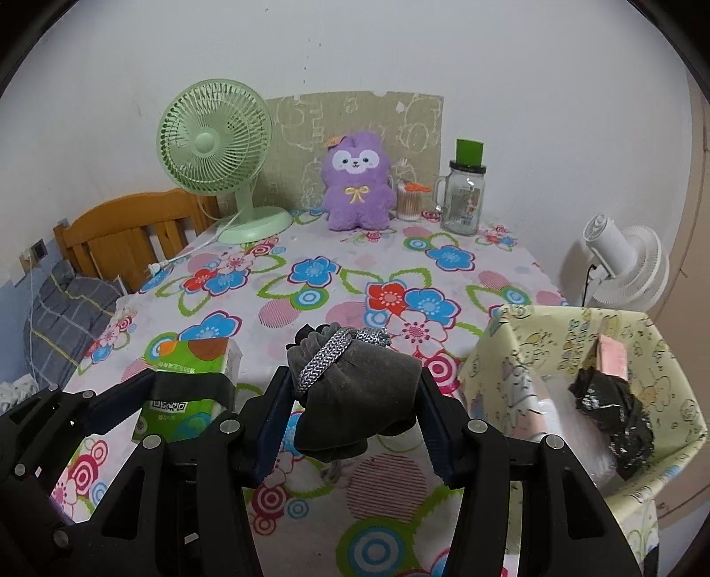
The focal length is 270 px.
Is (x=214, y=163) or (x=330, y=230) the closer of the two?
(x=214, y=163)

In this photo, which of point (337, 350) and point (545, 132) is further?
point (545, 132)

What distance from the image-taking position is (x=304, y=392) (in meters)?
0.103

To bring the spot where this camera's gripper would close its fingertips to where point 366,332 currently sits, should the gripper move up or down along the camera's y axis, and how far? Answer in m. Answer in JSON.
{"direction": "up", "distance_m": 0.024}

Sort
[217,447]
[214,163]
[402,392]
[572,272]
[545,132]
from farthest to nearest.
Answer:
[572,272] → [545,132] → [214,163] → [402,392] → [217,447]

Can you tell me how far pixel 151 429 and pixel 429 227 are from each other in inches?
21.42

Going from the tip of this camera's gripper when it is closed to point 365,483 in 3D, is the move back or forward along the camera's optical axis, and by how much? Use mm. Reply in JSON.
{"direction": "forward", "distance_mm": 39}

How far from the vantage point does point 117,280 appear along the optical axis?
0.727 metres

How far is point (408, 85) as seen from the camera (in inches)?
17.23

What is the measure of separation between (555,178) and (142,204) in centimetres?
114.0

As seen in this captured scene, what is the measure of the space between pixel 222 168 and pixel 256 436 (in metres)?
0.445

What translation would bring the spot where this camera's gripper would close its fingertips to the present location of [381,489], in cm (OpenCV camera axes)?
(2.0, 9.7, 3.5)

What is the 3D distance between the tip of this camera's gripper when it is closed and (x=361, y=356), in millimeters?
27

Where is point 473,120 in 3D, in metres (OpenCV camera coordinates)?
(0.268, -0.409, 0.466)

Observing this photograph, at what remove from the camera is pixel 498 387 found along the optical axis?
0.146 metres

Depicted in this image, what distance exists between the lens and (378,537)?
134 millimetres

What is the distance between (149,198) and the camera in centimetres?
57.4

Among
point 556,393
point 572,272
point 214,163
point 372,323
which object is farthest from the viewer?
point 572,272

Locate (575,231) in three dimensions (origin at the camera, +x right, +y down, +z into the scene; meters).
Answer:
(0.646, -0.210, 0.579)

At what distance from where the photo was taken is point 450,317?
0.308 meters

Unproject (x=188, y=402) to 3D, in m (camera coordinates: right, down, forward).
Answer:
(-0.084, 0.050, 0.115)

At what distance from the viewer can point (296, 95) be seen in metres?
0.465

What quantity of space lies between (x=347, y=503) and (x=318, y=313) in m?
0.214

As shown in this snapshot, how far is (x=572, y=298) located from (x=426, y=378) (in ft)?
3.108

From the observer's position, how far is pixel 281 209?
579 mm

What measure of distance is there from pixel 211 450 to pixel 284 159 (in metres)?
0.640

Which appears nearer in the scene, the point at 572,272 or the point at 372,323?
the point at 372,323
